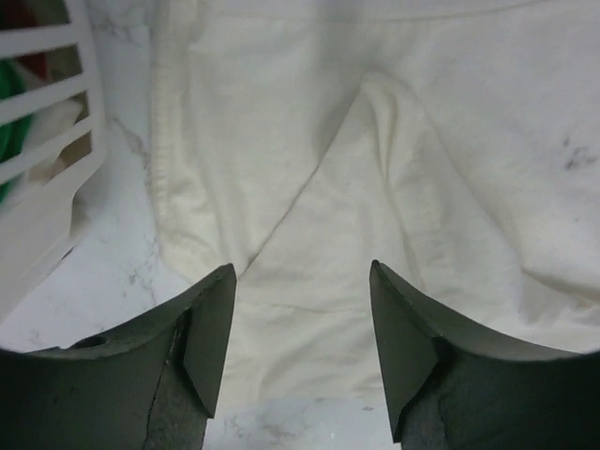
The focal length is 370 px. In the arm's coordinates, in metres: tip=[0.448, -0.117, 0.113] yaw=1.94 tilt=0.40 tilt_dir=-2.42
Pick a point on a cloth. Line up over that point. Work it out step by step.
Cloth: pixel (334, 135)
Where the gripper would land: (323, 186)
Gap right in the picture ≈ 0.005 m
Gap up in the picture ≈ 0.033 m
Picture right, in the arm's axes = (cos(yaw), sin(yaw)) = (cos(1.94), sin(1.94)) = (-0.361, 0.933)
Picture up, in the arm's axes = (-sin(yaw), cos(yaw)) = (-0.933, -0.361)
Move = gap right · picture right + gap up · picture up = 0.005 · (-0.361, 0.933) + 0.033 · (-0.933, -0.361) = (-0.033, -0.007) m
Goal = tip + move = (0.448, -0.117) + (-0.033, -0.007) = (0.415, -0.124) m
Distance to move = √((-0.033)² + (-0.007)²) = 0.034 m
Lined up already (within 0.02 m)? 0.034 ≥ 0.02, so no
